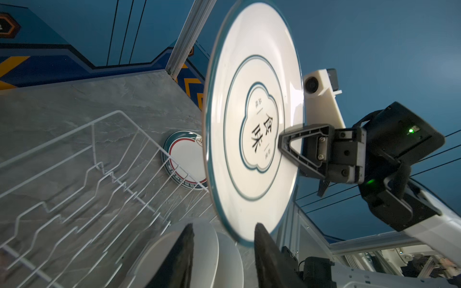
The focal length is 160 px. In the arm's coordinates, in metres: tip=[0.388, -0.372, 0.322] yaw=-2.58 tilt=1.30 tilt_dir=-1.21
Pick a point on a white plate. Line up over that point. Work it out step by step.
White plate: at (253, 85)
Where the gripper would land: (223, 234)
Gap right in the picture ≈ -0.004 m
Gap up in the picture ≈ 0.092 m
Picture right, in the arm's axes = (cos(yaw), sin(yaw)) = (cos(-2.58), sin(-2.58)) = (-0.846, -0.533)
Picture up, in the arm's axes = (-sin(yaw), cos(yaw)) = (0.533, -0.846)
Move = gap right × picture right + gap up × picture up = -0.004 × (-0.846, -0.533) + 0.092 × (0.533, -0.846) = (0.052, -0.076) m
Target = tip + move = (0.388, -0.372) + (0.052, -0.076) = (0.440, -0.448) m
Length of the move = √(0.052² + (-0.076)²) = 0.092 m
Lined up before moving (within 0.02 m)? 0.092 ≥ 0.02, so no
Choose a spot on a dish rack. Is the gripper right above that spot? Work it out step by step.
Dish rack: at (92, 196)
Where the gripper would land: (223, 234)
Gap right in the picture ≈ -0.090 m
Gap up in the picture ≈ 0.117 m
Picture right, in the arm's axes = (cos(yaw), sin(yaw)) = (cos(-2.58), sin(-2.58)) = (-0.846, -0.533)
Picture up, in the arm's axes = (-sin(yaw), cos(yaw)) = (0.533, -0.846)
Move = gap right × picture right + gap up × picture up = -0.090 × (-0.846, -0.533) + 0.117 × (0.533, -0.846) = (0.139, -0.051) m
Target = tip + move = (0.388, -0.372) + (0.139, -0.051) = (0.527, -0.423) m
Length of the move = √(0.139² + (-0.051)²) = 0.148 m
Lined up (within 0.02 m)? 0.148 ≥ 0.02, so no
